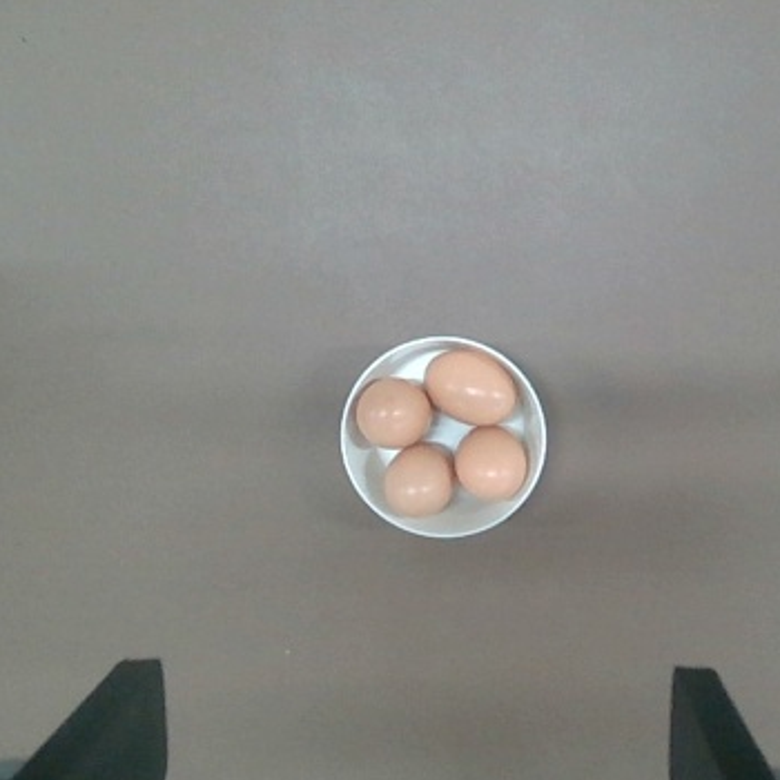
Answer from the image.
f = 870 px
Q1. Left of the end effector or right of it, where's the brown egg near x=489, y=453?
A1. right

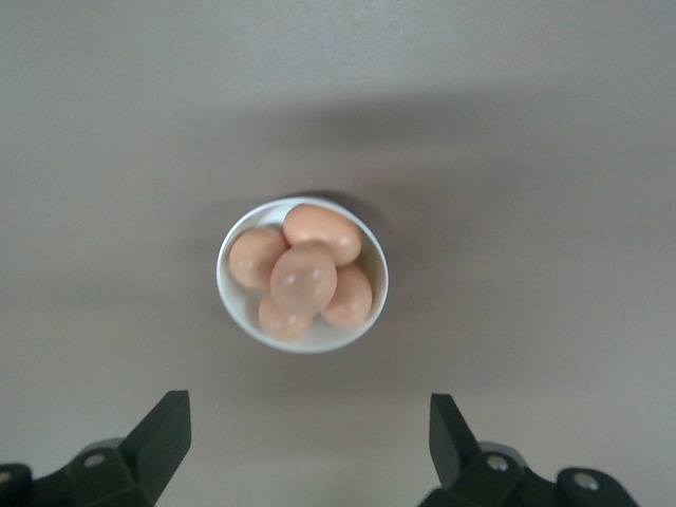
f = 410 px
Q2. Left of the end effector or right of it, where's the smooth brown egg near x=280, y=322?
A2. left

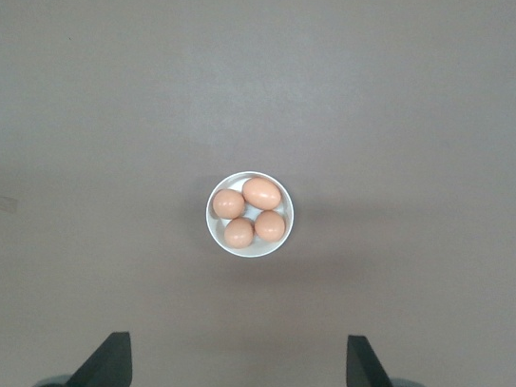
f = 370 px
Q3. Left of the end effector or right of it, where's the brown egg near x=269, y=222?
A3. right

